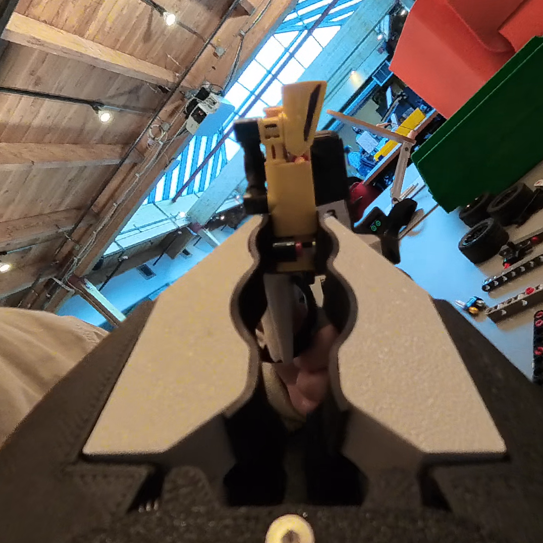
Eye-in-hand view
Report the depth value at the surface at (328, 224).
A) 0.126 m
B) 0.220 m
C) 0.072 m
A
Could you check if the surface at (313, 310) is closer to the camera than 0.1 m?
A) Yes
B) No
B
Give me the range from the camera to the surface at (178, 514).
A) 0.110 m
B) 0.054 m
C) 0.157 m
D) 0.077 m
B
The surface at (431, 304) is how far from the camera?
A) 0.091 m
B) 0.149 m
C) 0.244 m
A
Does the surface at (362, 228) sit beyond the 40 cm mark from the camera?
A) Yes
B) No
A
